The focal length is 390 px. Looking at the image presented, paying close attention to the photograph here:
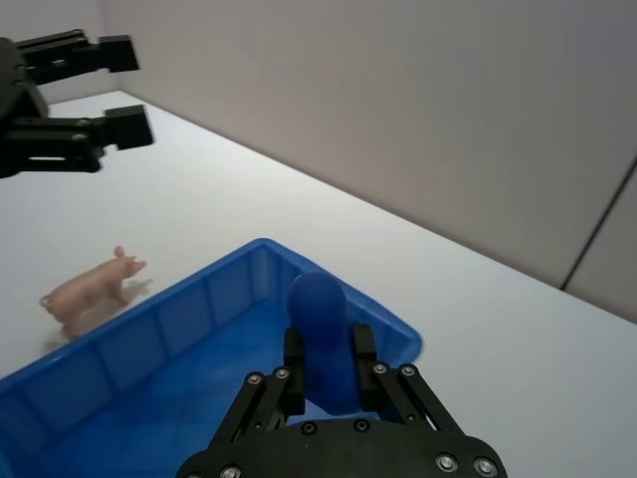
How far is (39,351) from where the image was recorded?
0.348 meters

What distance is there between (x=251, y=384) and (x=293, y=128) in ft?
1.686

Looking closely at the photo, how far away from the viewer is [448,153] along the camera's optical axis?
0.458 m

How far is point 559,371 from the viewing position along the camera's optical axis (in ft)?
1.155

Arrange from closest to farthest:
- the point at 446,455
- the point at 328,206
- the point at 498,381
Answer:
the point at 446,455, the point at 498,381, the point at 328,206

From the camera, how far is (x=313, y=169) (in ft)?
2.013

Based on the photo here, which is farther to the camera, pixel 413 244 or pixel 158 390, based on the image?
pixel 413 244

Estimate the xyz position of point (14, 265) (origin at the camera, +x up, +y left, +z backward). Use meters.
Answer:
(-0.029, 0.337, -0.432)

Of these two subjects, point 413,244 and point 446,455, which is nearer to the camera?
point 446,455

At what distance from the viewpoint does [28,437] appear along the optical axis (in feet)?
0.857

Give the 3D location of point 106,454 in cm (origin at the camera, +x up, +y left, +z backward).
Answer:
(-15.2, 14.9, -27.5)

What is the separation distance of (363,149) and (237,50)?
0.260m

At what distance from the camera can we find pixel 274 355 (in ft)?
1.144

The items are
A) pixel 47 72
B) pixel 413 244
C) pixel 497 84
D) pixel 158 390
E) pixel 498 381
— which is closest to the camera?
pixel 47 72

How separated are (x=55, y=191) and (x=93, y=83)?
40.4cm

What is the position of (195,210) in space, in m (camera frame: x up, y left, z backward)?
(0.040, 0.166, -0.534)

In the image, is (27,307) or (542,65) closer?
(542,65)

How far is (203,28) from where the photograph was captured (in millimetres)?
627

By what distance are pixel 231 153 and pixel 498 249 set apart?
1.437 ft

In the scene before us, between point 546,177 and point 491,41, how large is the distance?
0.147 metres

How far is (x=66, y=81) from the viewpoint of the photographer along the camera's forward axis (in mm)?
799

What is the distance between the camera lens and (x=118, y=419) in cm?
29.5

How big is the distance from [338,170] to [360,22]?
0.198m
